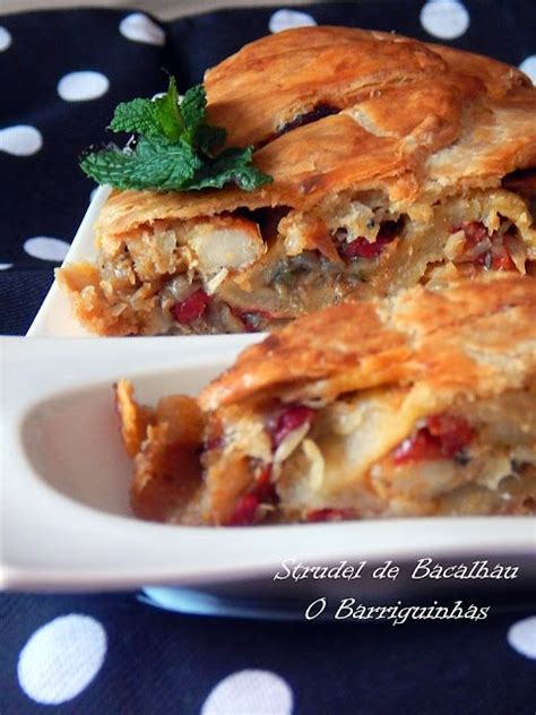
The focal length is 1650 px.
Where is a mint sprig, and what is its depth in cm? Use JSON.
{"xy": [171, 149], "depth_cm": 45.1}
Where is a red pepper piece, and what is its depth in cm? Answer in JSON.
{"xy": [435, 439], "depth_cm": 33.5}
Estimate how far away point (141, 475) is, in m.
0.342
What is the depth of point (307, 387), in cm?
33.9
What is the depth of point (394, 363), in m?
0.339
